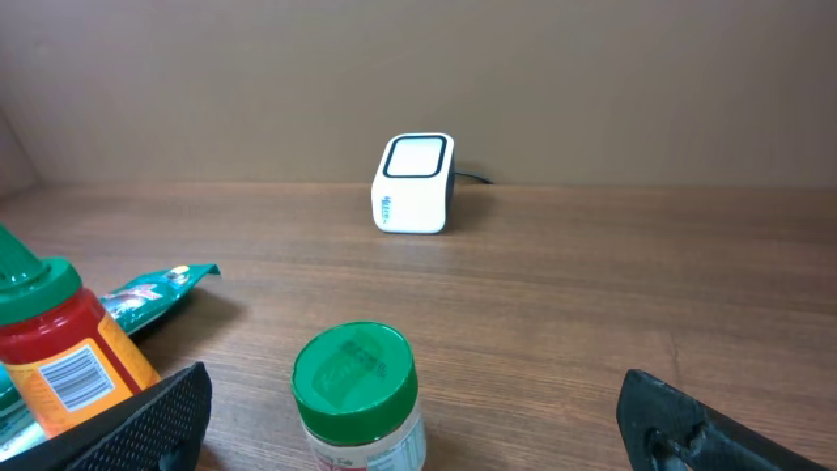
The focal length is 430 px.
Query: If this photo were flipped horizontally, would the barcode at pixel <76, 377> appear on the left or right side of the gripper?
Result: Right.
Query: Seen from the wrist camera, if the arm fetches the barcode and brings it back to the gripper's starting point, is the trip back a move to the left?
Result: No.
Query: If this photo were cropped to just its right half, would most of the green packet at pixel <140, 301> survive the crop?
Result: No.
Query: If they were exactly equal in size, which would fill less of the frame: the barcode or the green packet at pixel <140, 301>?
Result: The green packet.
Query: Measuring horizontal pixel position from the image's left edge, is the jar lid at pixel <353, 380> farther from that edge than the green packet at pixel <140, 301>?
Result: Yes.
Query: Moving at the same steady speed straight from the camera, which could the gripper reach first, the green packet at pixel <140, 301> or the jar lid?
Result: The jar lid.
